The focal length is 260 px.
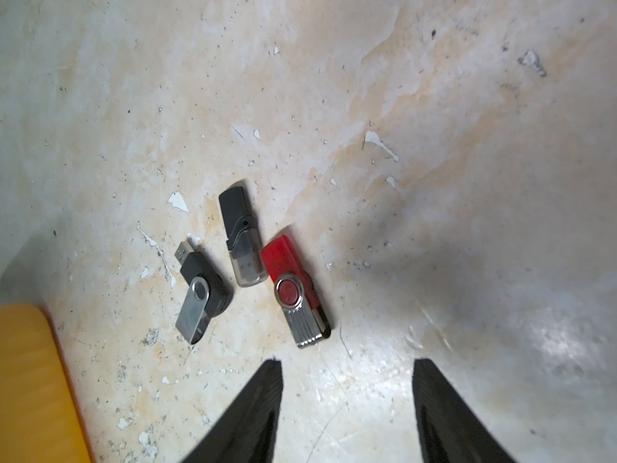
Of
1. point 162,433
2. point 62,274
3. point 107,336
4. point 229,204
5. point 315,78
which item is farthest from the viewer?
point 62,274

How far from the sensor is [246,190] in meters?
0.160

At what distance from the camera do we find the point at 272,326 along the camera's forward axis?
0.511 feet

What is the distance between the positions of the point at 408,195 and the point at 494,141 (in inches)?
1.53

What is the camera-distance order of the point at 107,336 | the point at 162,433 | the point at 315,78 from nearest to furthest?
the point at 315,78 < the point at 162,433 < the point at 107,336

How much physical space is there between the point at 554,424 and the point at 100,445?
0.336 m

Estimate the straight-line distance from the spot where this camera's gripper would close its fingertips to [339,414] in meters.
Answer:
0.059

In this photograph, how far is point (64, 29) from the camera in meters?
0.248

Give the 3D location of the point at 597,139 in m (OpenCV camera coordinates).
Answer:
(0.104, -0.031, 0.082)

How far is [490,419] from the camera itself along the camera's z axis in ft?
0.337

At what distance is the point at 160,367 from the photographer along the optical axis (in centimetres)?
20.6

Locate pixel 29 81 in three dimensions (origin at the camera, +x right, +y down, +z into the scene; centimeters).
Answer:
(-27.2, -13.8, 28.3)

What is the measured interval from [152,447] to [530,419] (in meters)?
0.254

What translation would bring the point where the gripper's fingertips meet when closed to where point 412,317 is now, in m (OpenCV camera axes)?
(0.034, -0.013, 0.022)

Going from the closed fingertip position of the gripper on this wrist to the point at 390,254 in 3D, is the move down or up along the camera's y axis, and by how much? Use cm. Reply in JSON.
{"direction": "up", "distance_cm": 4.0}

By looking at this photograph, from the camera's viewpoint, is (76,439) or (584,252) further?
(76,439)

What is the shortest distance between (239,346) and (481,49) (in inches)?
7.50

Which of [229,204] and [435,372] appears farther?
[229,204]

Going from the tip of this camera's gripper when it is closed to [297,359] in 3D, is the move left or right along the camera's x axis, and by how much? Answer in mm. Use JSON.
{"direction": "left", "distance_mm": 20}

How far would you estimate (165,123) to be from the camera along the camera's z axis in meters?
0.192

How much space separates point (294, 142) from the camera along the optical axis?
14.3 cm

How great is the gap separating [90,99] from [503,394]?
1.105ft

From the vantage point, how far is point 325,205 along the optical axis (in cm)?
13.5

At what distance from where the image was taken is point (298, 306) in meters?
0.134

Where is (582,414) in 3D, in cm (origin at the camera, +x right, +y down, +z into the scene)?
(10.3, 6.4, 8.8)

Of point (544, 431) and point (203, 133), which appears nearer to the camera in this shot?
point (544, 431)

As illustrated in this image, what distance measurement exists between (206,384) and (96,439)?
0.515ft
